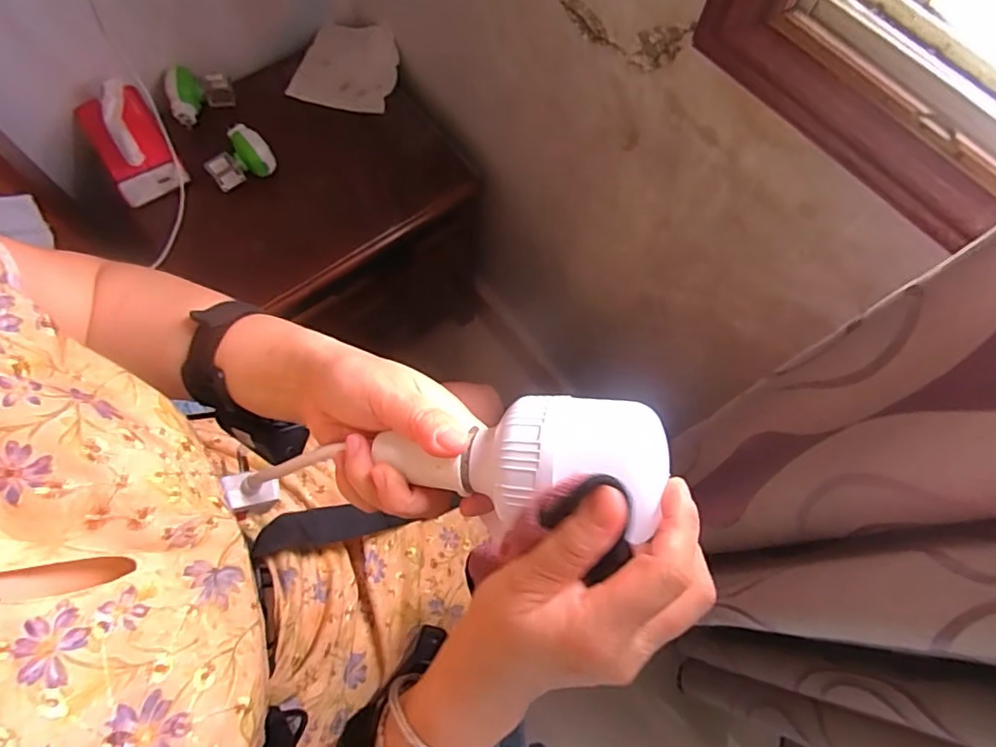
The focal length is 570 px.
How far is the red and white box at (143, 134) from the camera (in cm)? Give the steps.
Opposite edges: (104, 83), (166, 195)
Real size ≈ 17.3 cm
Size in the image = √((166 - 104)² + (195 - 83)²) = 128 px
Depth = focal length · real size / size in the image = 570 · 17.3 / 128 = 77.0 cm
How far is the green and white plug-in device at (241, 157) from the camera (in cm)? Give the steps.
Opposite edges: (214, 179), (266, 141)
Real size ≈ 9.1 cm
Size in the image = √((266 - 214)² + (179 - 141)²) = 64 px
Depth = focal length · real size / size in the image = 570 · 9.1 / 64 = 81.0 cm
